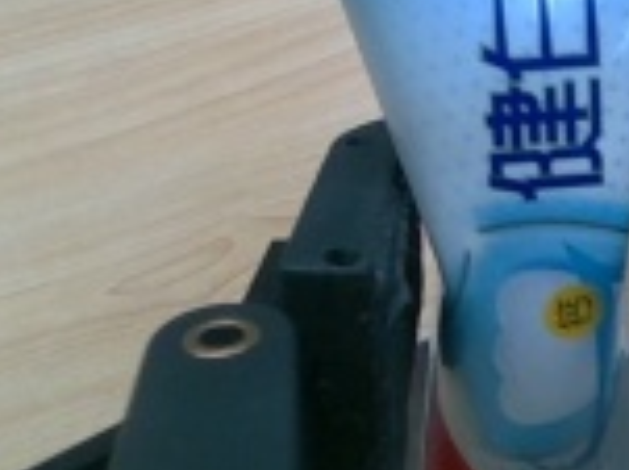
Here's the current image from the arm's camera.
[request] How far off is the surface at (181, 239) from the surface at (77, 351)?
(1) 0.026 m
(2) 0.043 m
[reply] (2) 0.043 m
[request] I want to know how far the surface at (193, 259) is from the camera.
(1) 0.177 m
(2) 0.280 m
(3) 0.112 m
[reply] (2) 0.280 m
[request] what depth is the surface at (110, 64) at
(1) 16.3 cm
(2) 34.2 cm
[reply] (2) 34.2 cm
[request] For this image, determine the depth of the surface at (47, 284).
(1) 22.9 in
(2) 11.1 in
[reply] (2) 11.1 in
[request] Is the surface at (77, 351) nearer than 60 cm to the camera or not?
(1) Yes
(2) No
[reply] (1) Yes
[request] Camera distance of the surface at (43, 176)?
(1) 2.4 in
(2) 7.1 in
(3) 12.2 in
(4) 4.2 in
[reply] (3) 12.2 in
